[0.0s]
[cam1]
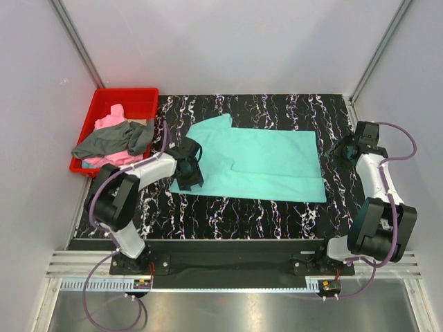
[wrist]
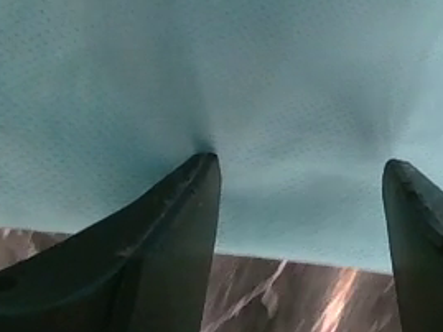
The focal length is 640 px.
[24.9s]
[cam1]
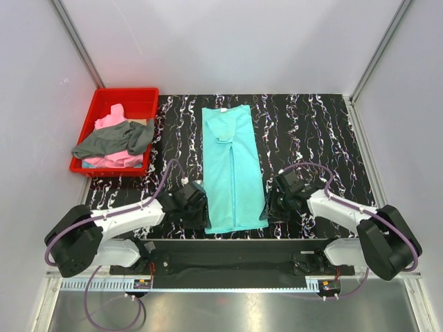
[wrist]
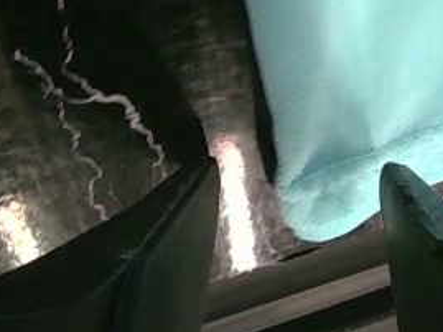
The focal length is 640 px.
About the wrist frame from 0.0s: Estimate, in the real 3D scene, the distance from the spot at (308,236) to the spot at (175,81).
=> 5.8 cm.
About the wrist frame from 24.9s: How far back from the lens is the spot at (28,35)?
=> 12.5 cm.
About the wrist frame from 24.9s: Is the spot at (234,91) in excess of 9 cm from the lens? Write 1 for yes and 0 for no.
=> 1
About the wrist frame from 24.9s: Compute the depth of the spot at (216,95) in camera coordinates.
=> 14.4 cm.
